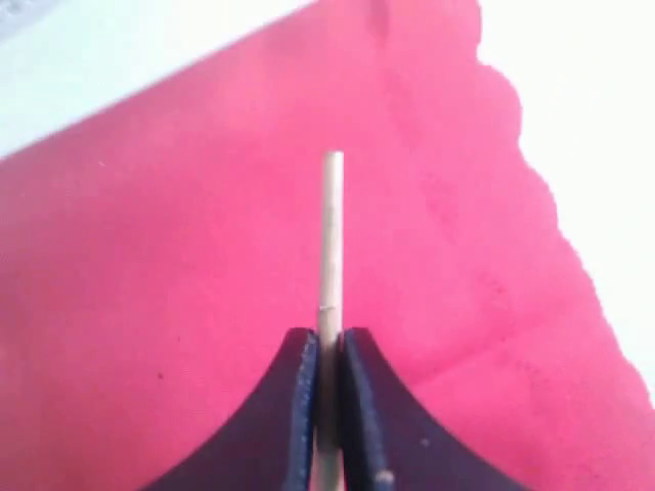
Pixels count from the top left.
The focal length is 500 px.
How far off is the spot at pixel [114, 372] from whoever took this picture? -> Roughly 18.4 centimetres from the viewpoint.
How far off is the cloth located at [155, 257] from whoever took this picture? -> The depth is 18.6 centimetres.
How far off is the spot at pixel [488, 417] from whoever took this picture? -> Maybe 17.5 centimetres.
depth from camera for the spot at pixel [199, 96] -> 18.9 centimetres or so.
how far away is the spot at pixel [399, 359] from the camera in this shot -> Depth: 17.8 centimetres.
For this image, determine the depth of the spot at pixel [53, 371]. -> 18.5 centimetres, roughly.
